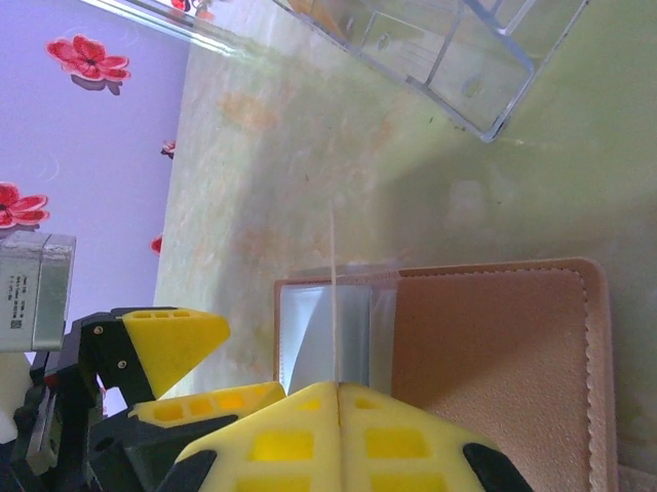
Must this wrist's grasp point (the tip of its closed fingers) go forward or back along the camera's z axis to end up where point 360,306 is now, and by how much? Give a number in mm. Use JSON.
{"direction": "forward", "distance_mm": 57}

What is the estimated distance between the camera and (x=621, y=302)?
83mm

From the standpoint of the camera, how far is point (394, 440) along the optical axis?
0.233 ft

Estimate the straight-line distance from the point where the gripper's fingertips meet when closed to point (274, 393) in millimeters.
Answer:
88

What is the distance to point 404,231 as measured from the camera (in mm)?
145

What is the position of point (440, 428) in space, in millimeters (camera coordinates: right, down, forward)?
(19, 32, 69)

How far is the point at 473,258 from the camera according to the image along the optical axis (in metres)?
0.117

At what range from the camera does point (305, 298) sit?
0.175m

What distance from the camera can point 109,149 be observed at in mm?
670

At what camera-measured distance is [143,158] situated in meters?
0.698

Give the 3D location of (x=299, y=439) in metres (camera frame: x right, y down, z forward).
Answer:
(-0.006, 0.035, 0.071)

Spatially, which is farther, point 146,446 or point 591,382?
point 146,446

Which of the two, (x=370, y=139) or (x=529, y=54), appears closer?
(x=529, y=54)

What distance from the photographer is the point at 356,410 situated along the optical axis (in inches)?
3.02

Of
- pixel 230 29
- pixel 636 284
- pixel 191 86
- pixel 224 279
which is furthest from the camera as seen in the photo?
pixel 191 86

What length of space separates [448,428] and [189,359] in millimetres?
220

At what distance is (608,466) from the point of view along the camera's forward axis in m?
0.080

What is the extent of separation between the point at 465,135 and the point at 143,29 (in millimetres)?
777

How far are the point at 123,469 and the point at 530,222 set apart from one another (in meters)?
0.147

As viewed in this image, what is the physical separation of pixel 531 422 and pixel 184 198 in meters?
0.495

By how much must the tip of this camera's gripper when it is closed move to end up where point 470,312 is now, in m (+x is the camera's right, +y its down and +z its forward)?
(0.036, -0.019, 0.016)

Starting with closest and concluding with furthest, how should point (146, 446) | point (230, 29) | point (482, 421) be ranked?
point (482, 421), point (146, 446), point (230, 29)

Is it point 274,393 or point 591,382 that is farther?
point 274,393

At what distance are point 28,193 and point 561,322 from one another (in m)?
0.737

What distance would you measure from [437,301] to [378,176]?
0.211 ft

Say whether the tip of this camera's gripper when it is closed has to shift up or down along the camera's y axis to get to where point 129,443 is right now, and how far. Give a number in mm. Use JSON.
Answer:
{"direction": "down", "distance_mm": 28}

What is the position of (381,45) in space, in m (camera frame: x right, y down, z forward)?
(0.022, -0.088, 0.174)
